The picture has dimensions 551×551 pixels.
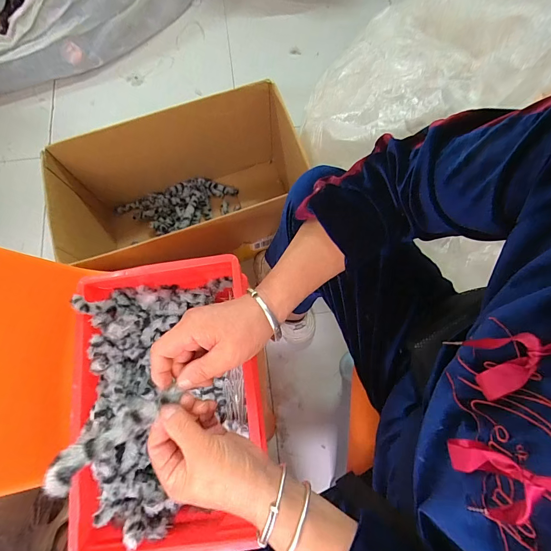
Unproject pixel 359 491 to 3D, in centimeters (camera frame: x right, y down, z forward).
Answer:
(11.5, 29.6, 46.1)

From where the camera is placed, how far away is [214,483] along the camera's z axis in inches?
11.23

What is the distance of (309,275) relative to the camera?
1.186 feet

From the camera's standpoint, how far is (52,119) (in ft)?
3.361

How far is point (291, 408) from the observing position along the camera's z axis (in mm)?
824

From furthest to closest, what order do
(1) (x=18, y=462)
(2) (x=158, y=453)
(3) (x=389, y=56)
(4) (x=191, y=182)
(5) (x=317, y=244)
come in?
(4) (x=191, y=182), (3) (x=389, y=56), (1) (x=18, y=462), (5) (x=317, y=244), (2) (x=158, y=453)

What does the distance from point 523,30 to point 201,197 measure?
84.3 centimetres

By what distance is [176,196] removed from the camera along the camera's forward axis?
947 mm

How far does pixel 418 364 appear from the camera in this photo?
41.4 centimetres

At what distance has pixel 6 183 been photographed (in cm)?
98.9

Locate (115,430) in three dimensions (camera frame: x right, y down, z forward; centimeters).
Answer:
(-13.5, 13.1, 28.6)

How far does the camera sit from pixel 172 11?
1089 mm

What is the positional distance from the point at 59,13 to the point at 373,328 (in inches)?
46.51

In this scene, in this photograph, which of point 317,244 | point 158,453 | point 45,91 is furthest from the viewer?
point 45,91

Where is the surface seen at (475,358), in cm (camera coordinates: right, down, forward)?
(16.2, 6.7, 27.3)

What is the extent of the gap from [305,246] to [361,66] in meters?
0.654

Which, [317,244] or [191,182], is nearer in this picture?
[317,244]

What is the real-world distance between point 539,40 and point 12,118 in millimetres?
1404

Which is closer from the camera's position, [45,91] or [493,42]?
[493,42]

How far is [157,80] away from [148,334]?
962mm

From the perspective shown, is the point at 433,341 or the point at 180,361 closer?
the point at 180,361

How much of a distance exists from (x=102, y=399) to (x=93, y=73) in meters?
1.052

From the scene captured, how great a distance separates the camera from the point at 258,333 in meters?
0.324
